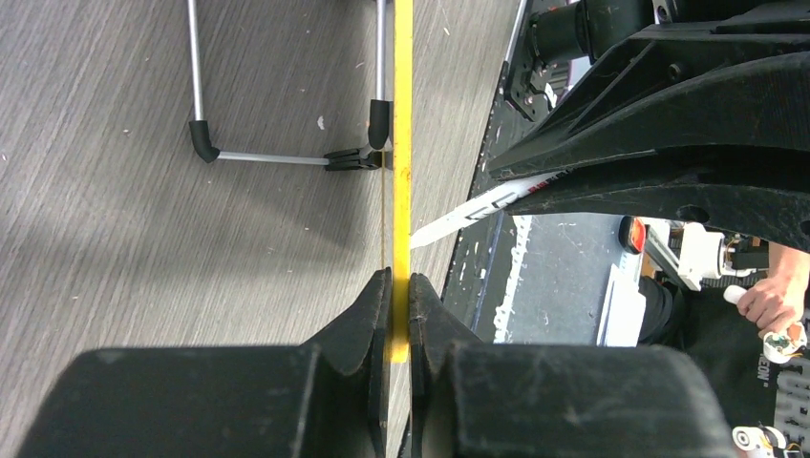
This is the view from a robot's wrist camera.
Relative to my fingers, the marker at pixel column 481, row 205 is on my right.
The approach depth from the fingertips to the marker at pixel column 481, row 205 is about 4 cm.
